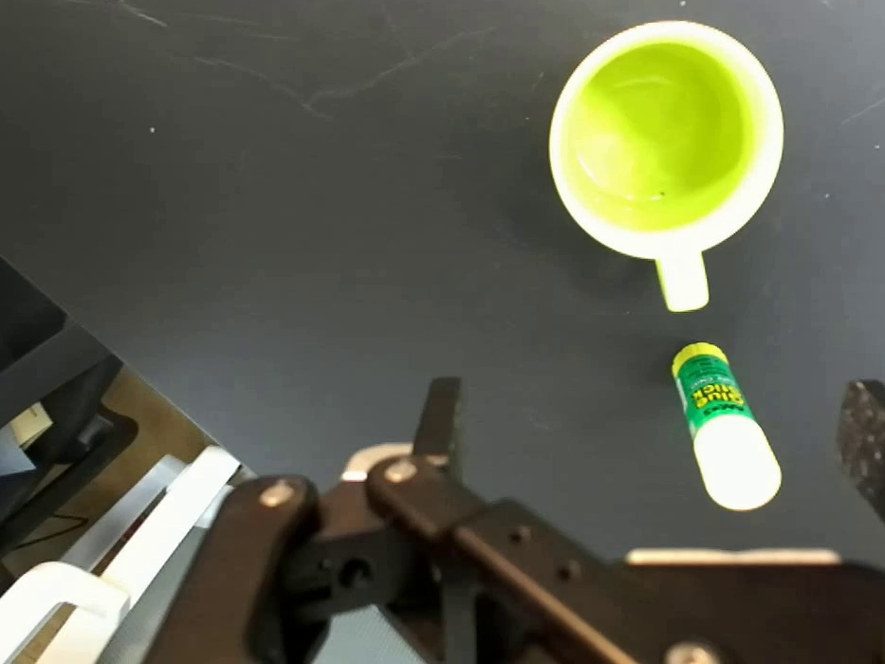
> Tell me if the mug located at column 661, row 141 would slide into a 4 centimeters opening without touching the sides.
No.
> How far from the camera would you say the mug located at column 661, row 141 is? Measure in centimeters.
34.4 centimeters.
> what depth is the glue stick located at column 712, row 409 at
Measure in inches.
12.5 inches.
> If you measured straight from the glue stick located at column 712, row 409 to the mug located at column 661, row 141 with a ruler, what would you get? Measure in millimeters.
133 millimeters.
